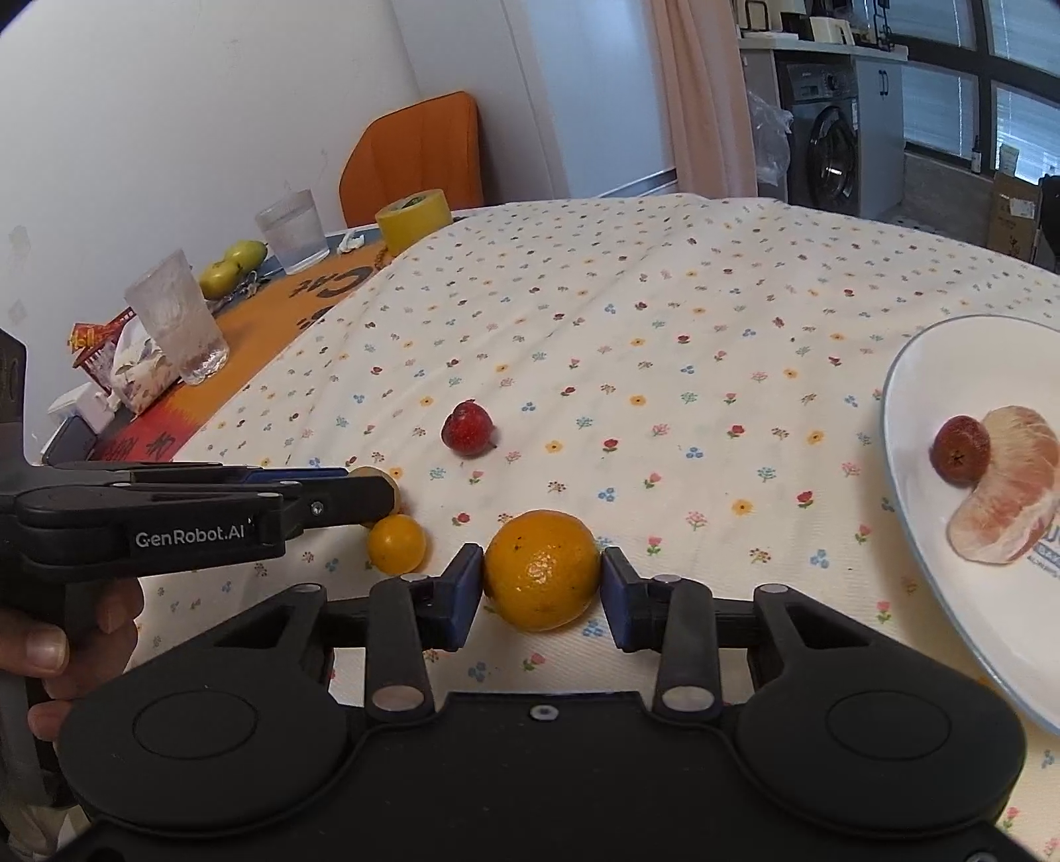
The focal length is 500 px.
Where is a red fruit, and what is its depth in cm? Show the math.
Position in the image: (469, 428)
Edges: (449, 414), (490, 448)
Size in the image = √((490 − 449)² + (448 − 414)²) = 53 px
Physical size ≈ 2.5 cm
Distance = focal length × physical size ÷ size in the image = 500 × 2.5 ÷ 53 = 23.6 cm
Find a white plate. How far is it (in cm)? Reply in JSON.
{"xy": [895, 412], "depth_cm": 14.6}
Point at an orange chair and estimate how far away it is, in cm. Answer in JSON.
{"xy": [415, 156], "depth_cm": 100.7}
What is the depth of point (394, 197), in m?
1.09
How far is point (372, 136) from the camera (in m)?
1.05
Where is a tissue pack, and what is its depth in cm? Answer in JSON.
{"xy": [136, 369], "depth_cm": 40.0}
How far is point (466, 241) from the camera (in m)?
0.45
